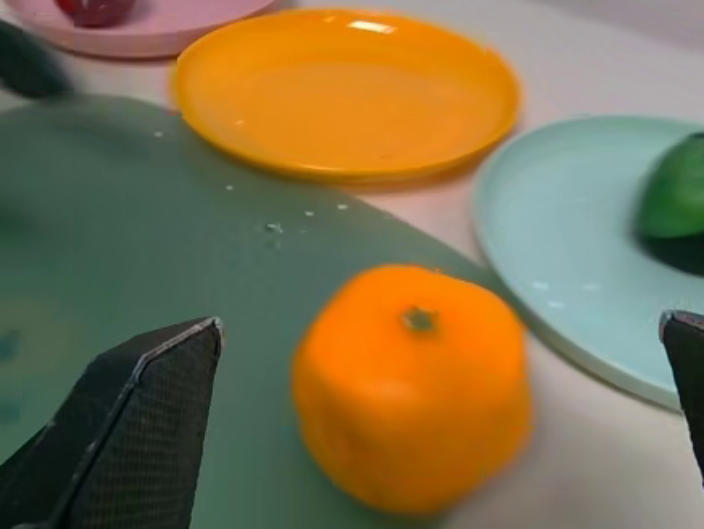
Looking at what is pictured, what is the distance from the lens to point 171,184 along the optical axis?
0.32 metres

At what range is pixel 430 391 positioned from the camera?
16.3 cm

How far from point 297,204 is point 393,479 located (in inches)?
6.57

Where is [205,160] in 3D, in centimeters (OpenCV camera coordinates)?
(-7.5, -5.3, 33.4)

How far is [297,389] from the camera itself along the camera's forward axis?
7.16 inches

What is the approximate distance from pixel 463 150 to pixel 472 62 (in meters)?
0.10

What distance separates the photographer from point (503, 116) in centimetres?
35.3

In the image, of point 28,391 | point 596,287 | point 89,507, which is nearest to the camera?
point 89,507

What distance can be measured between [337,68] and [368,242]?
172mm

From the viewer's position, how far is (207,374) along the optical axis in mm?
93

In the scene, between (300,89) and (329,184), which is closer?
(329,184)

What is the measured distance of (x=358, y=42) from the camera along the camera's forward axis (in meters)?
0.44

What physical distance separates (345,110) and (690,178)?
19.1 cm

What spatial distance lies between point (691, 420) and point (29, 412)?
20.6 centimetres

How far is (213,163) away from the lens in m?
0.33

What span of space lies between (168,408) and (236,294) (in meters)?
0.18

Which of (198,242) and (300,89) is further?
(300,89)

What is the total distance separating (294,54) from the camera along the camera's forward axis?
0.42 meters

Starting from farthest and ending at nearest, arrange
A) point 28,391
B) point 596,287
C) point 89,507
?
point 596,287 → point 28,391 → point 89,507

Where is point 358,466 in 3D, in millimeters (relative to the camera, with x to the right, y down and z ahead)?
(2, 55, 172)

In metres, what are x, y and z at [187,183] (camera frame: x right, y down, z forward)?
(-0.080, -0.040, 0.319)

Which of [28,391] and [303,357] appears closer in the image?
[303,357]

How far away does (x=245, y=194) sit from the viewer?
31.3 centimetres
